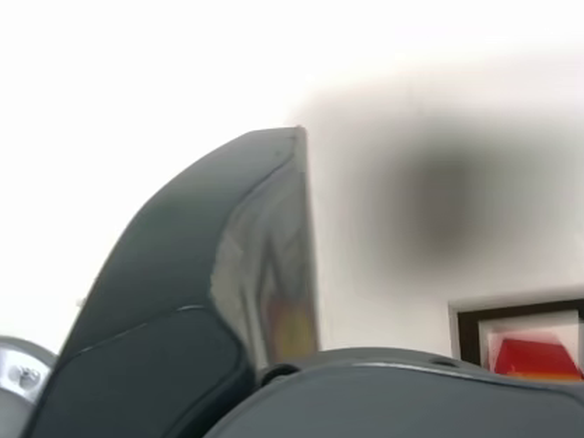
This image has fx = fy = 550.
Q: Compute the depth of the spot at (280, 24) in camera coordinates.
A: 0.281 meters
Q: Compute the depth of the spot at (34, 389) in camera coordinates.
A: 0.362 meters
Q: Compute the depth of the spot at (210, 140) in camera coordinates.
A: 0.309 meters
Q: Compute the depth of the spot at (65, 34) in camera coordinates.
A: 0.291 meters
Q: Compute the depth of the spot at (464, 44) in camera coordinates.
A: 0.277 meters
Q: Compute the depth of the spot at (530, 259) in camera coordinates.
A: 0.324 meters
